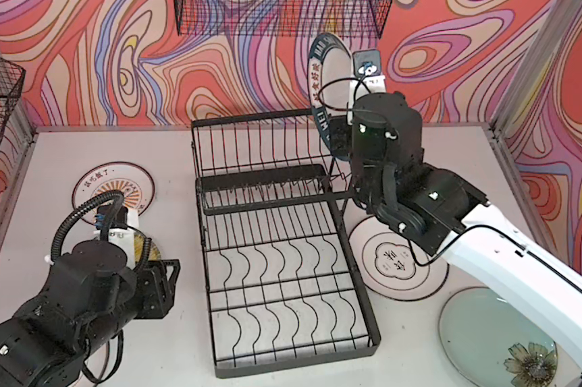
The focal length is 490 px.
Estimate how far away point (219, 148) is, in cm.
89.5
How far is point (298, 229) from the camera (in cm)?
101.3
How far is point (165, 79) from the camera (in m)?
1.167
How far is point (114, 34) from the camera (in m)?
1.074
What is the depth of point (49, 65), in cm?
112.4
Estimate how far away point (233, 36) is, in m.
1.087
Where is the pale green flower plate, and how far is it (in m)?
(504, 355), 0.860 m
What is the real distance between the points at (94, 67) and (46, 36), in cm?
12.1
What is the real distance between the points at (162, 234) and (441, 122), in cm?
76.7
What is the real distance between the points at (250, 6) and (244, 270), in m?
0.544
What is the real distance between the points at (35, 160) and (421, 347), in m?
0.928
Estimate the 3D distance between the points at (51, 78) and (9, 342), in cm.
80.9
